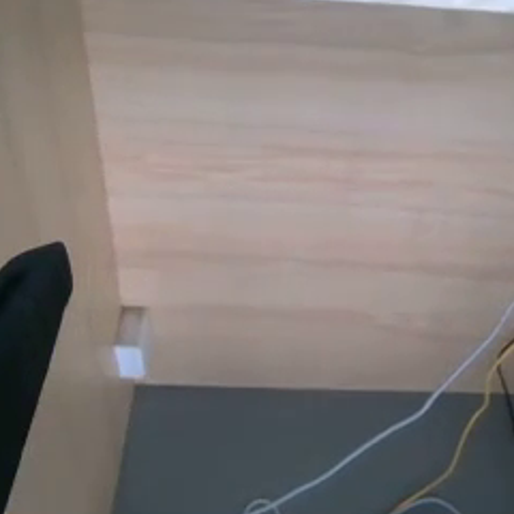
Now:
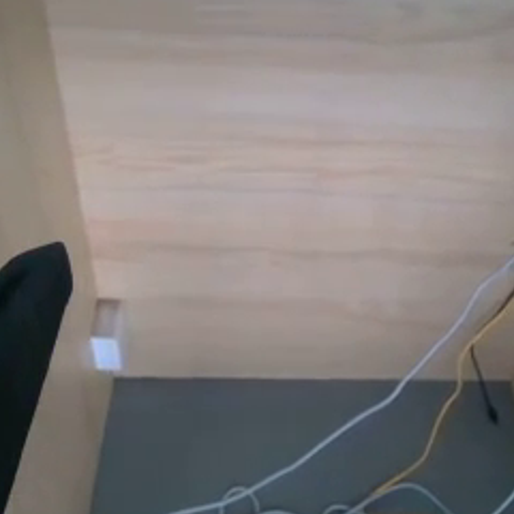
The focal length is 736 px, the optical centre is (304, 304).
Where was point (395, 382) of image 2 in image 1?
[425, 395]
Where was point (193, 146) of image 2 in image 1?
[227, 155]
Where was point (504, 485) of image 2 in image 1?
out of view
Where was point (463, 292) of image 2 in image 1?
[493, 305]
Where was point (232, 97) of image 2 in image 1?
[268, 106]
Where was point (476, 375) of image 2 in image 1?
[502, 389]
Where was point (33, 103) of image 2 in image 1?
[70, 111]
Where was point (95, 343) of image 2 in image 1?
[118, 351]
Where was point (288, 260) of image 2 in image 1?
[316, 270]
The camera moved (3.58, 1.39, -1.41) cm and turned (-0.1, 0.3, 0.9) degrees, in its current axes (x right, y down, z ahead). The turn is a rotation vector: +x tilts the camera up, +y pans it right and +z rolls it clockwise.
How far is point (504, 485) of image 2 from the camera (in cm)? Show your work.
Same point in image 1: out of view, so can't triangulate
Estimated depth ≈ 120.3 cm
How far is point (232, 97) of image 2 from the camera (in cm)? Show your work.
Same point in image 1: (268, 106)
Lens distortion: small
With the camera's turn undone = (268, 106) rotated by (0.1, -0.3, -0.9) degrees = (261, 105)
Parallax in x = 261 - 232 = 29 px
Pixels from centre = 261 - 304 = -43 px
Depth = (focal length · move right - pixels from centre · move ahead) / parallax = (736 · 3.58 - (-43) · (-1.41)) / 29 = (2634.88 - 60.63) / 29 = 2574.25 / 29 = 88.8 cm
